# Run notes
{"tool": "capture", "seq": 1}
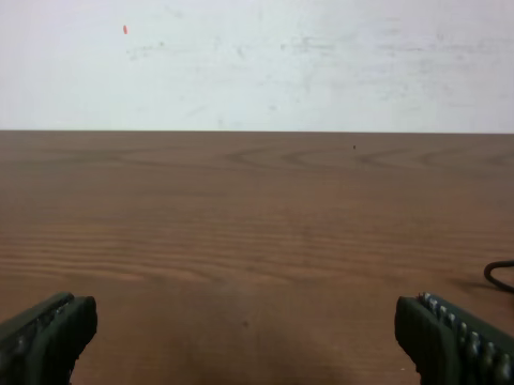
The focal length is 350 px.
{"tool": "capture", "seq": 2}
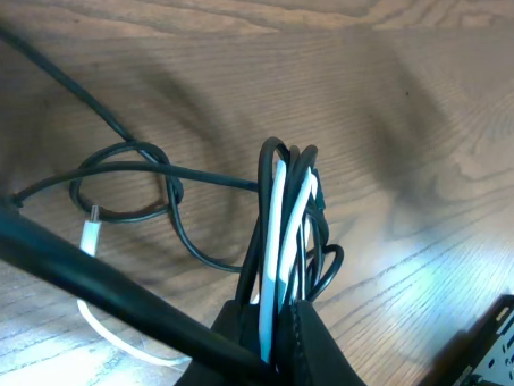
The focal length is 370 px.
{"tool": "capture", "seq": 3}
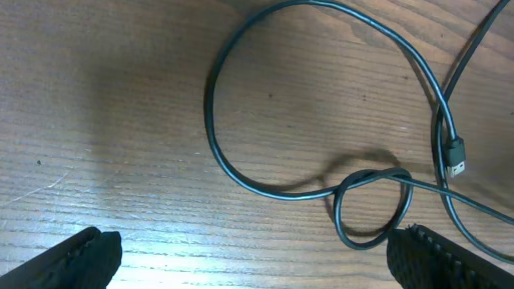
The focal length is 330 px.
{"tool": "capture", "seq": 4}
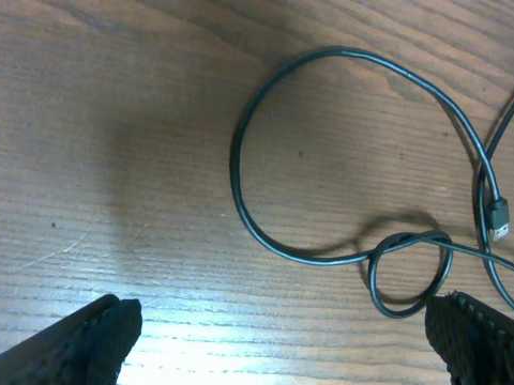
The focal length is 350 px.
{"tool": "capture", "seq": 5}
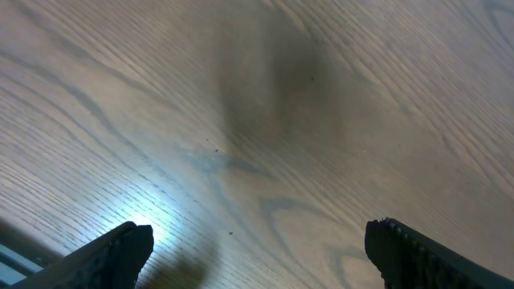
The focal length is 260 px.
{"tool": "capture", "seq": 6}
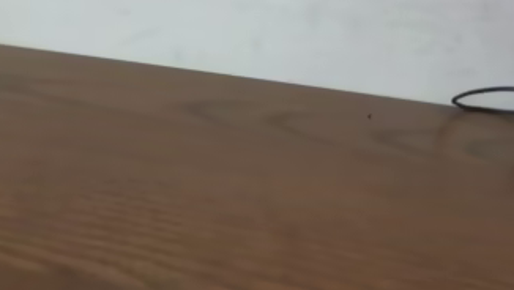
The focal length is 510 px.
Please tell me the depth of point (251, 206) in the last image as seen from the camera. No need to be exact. Approximately 40 centimeters.
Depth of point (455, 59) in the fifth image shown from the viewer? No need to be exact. 39 centimeters or so.
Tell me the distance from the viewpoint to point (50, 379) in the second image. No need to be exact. Point (50, 379) in the second image sits about 20 centimeters away.
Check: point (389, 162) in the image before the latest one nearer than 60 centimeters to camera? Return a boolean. true
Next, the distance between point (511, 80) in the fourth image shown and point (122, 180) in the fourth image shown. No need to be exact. approx 27 centimeters
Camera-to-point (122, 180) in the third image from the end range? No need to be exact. It's 18 centimeters away.
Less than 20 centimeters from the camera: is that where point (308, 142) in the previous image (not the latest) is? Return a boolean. false
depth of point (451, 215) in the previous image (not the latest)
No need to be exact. The camera is 36 centimeters from point (451, 215) in the previous image (not the latest).
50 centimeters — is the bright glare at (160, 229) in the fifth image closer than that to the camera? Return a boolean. true
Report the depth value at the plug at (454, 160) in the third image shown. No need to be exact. Somewhere near 23 centimeters.
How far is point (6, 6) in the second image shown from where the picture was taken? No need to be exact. That's 21 centimeters.
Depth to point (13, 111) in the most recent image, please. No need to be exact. It's 47 centimeters away.
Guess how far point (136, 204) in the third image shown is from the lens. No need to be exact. The camera is 18 centimeters from point (136, 204) in the third image shown.
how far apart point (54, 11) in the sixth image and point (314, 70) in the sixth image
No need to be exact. Looks like 32 centimeters.
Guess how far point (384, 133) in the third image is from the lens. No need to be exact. Maybe 22 centimeters.
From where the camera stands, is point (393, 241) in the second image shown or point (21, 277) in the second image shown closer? The nearer one is point (21, 277) in the second image shown.
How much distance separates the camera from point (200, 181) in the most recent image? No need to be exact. Around 42 centimeters.
